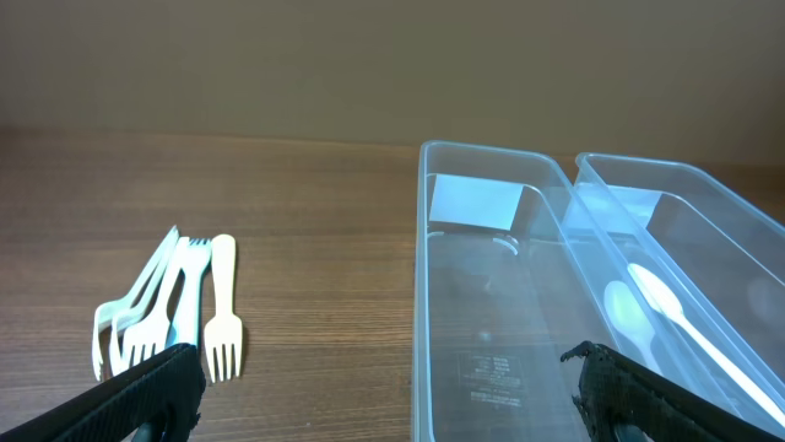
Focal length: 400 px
How far are the gripper fingertips from the white spoon at (x=631, y=323)?
It's 0.274 m.
